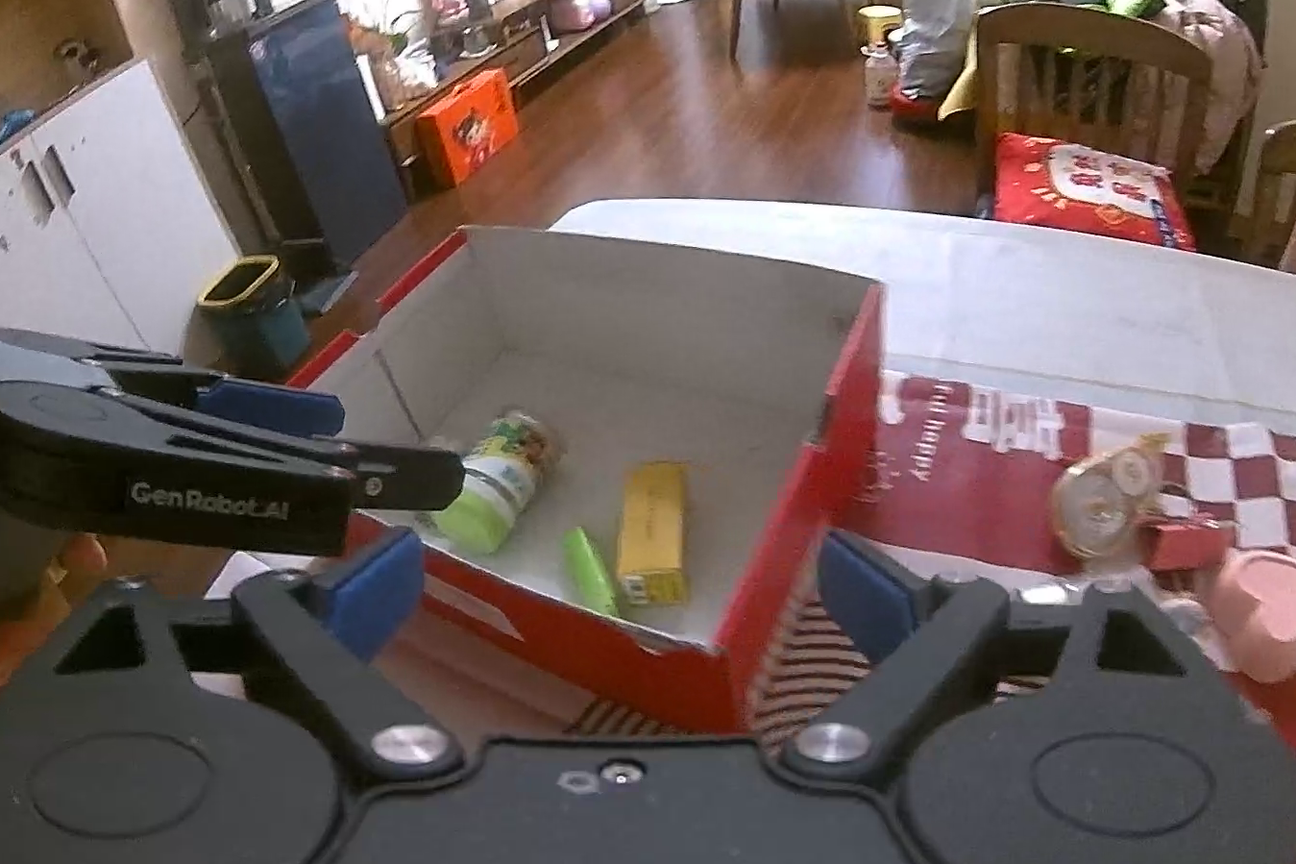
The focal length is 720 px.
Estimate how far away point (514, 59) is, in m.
2.92
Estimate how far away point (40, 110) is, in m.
1.41
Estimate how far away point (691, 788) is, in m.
0.05
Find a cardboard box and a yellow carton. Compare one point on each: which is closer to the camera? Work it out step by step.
Cardboard box: at (471, 125), depth ≈ 254.5 cm
Yellow carton: at (651, 577), depth ≈ 32.0 cm
Depths: 32.0 < 254.5
Closer to the camera: yellow carton
